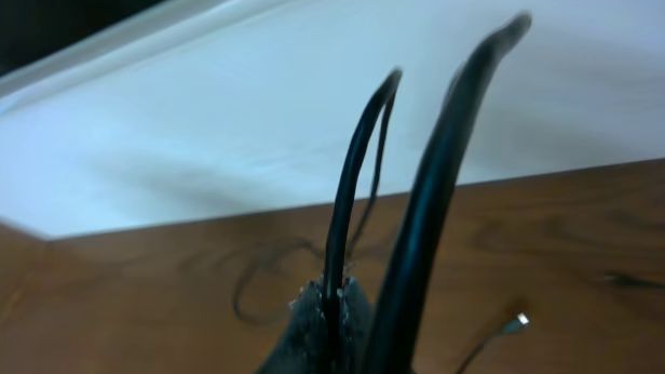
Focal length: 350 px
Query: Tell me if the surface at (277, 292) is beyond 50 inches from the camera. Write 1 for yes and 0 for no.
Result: 0
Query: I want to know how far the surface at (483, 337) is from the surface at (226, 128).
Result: around 16.7 inches
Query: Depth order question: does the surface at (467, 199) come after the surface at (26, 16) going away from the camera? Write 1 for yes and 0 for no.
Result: 1
